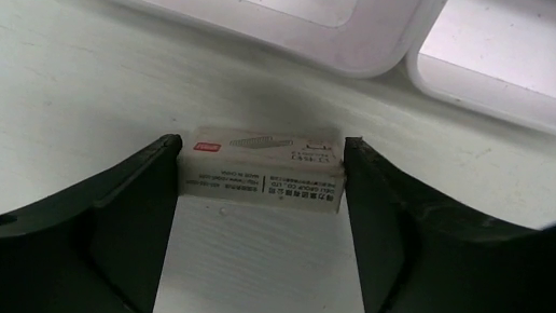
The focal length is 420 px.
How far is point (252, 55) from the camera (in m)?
0.156
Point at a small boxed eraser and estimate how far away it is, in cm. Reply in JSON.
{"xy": [295, 172], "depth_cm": 13.2}
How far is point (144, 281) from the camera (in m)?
0.113
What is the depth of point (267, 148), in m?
0.145
